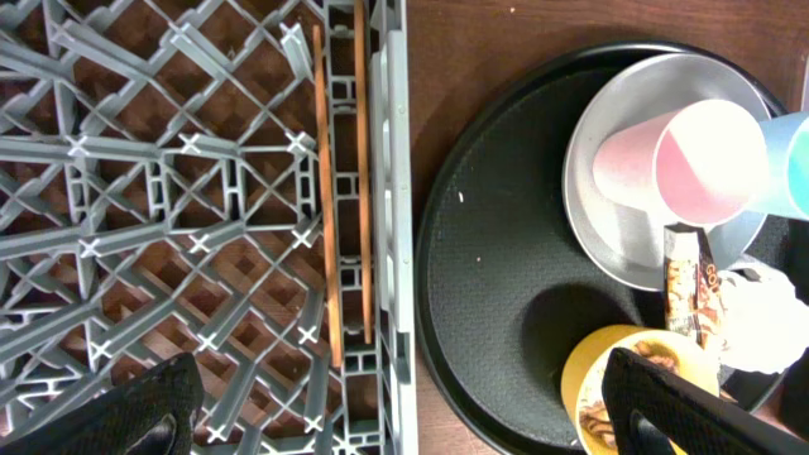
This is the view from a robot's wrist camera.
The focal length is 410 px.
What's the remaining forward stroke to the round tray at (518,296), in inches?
about 8.3 inches
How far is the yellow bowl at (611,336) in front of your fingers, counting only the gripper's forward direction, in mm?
about 187 millimeters
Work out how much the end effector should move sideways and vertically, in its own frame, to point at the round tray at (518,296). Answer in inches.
right by 3.7 inches, down by 5.0 inches
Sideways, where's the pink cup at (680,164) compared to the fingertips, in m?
right by 0.179 meters
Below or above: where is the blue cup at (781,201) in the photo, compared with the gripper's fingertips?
above
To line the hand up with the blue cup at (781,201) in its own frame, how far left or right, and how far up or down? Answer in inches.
right by 9.6 inches, down by 1.1 inches
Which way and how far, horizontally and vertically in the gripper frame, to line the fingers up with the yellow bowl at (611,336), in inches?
right by 6.5 inches, down by 6.0 inches
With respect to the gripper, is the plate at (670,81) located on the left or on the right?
right
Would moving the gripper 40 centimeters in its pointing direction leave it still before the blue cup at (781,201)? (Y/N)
N
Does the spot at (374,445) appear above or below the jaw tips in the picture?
below
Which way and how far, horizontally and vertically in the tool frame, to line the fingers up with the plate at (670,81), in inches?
right by 8.4 inches, up by 1.4 inches
